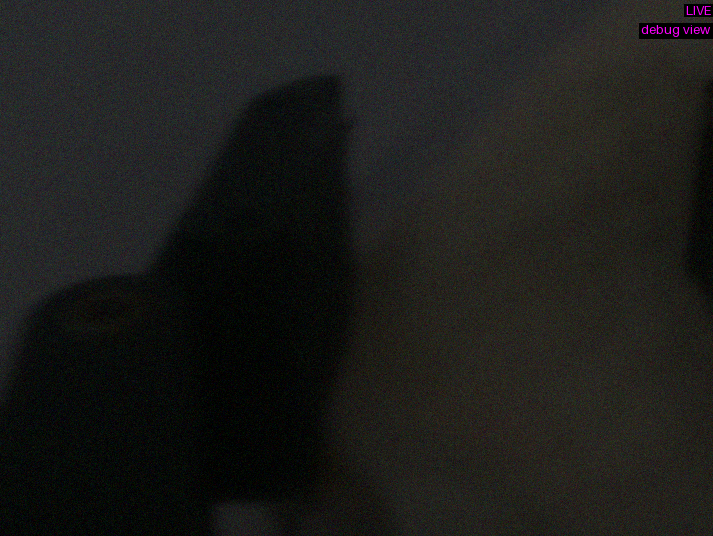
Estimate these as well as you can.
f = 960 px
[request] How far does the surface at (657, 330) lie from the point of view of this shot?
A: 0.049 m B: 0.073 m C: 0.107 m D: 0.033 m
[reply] C
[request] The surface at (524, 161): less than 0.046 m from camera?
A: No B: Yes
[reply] A
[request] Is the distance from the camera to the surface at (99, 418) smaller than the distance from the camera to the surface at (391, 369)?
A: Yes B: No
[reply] A
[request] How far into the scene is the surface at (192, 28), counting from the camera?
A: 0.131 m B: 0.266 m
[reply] A
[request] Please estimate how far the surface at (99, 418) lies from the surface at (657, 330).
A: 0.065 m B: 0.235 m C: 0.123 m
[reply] A
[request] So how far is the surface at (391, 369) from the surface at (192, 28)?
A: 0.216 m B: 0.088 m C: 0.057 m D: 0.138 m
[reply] C
